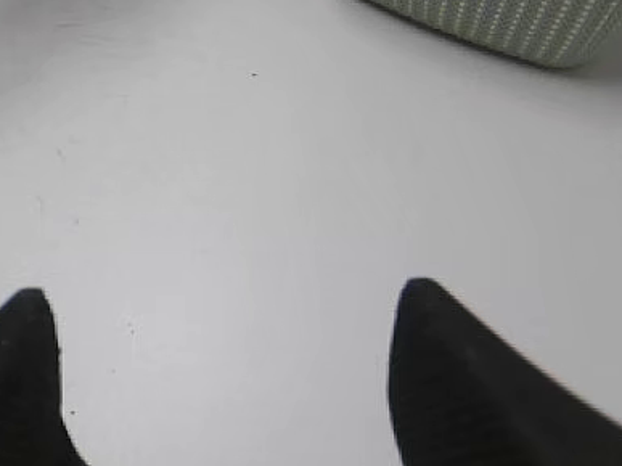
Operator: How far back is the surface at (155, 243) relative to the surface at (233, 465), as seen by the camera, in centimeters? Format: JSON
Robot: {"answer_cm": 5.7}
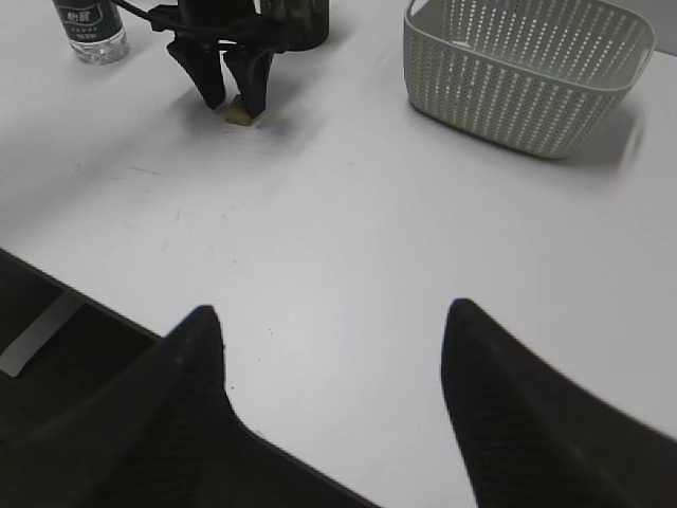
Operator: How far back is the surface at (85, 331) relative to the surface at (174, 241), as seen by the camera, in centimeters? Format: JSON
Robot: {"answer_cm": 74.0}
